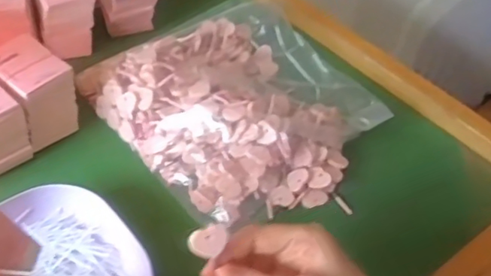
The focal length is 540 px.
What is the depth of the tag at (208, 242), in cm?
30.0
